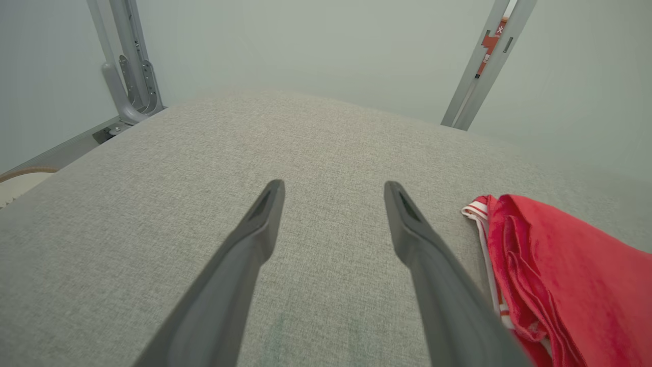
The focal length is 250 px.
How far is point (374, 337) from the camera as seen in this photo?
15.4 cm

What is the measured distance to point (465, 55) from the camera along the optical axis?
1.995ft

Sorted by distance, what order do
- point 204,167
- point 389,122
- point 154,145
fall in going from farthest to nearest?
point 389,122
point 154,145
point 204,167

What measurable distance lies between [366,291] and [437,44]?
647mm

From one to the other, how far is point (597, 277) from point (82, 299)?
333 mm

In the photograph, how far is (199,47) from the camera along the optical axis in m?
0.746

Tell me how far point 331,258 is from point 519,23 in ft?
2.272

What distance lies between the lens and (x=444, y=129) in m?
0.405

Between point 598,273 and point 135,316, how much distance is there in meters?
0.299

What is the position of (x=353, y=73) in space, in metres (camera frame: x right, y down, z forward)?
(0.077, -0.286, 0.695)

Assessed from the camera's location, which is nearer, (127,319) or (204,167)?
(127,319)

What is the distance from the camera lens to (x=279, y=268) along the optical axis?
0.586 ft

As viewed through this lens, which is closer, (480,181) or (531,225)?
(531,225)

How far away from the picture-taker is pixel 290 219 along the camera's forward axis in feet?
0.692

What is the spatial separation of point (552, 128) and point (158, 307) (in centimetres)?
89.8

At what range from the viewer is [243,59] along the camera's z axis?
0.739m

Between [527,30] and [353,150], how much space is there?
1.884 ft

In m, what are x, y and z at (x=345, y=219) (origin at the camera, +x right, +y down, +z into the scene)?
(0.017, 0.040, 0.217)

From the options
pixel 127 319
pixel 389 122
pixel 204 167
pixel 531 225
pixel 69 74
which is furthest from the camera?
pixel 69 74

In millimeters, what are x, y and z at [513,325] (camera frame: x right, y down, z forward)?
(119, 96, 151)

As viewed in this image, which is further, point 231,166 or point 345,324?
point 231,166

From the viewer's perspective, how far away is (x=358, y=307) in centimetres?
16.5

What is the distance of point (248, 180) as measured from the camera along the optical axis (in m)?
0.240
